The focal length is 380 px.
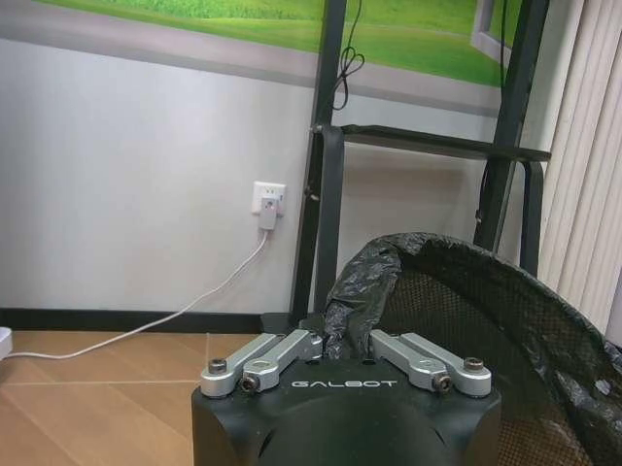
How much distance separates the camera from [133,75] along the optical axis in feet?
2.953

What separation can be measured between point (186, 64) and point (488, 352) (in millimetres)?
926

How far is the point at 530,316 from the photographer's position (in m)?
0.265

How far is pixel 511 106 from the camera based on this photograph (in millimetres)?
1001

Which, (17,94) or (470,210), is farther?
(470,210)

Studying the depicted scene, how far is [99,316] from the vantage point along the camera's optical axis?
100.2 cm

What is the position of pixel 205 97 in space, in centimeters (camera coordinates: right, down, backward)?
(-26.5, -35.1, -94.5)

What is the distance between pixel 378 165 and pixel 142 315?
76.8 cm

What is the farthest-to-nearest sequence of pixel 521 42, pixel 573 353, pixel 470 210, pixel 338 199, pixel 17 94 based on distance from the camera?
pixel 470 210 → pixel 521 42 → pixel 17 94 → pixel 338 199 → pixel 573 353

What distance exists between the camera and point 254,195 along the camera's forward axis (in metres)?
1.022

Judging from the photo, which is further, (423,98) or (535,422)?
(423,98)

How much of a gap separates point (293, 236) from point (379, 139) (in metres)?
0.389

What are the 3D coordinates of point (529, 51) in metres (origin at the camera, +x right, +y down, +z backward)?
(0.557, -0.480, -0.971)

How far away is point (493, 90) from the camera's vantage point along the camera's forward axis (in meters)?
1.106

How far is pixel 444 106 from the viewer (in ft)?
3.562

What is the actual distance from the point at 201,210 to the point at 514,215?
0.882 meters

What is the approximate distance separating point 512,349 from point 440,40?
1011 millimetres

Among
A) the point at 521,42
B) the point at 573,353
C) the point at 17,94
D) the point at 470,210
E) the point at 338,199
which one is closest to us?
the point at 573,353

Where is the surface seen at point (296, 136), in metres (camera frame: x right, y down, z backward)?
(-0.041, -0.272, -1.015)

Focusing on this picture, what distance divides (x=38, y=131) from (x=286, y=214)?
0.621 m

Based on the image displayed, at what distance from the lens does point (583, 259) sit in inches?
44.00

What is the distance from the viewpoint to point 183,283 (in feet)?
3.406

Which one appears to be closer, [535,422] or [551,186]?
[535,422]
